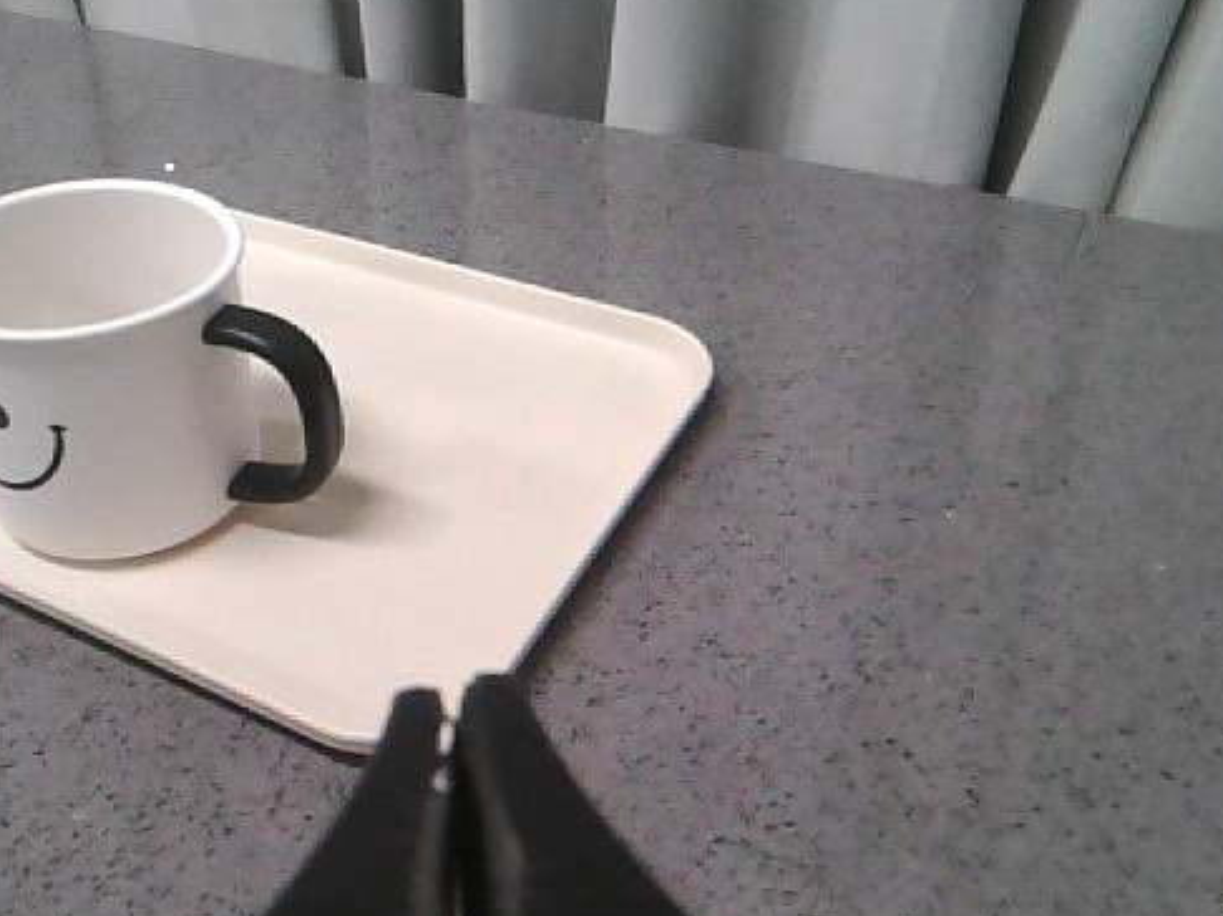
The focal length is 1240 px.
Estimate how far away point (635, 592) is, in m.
0.368
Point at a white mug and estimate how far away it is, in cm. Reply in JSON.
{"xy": [94, 333], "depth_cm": 32.1}
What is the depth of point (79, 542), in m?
0.369
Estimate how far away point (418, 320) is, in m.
0.491
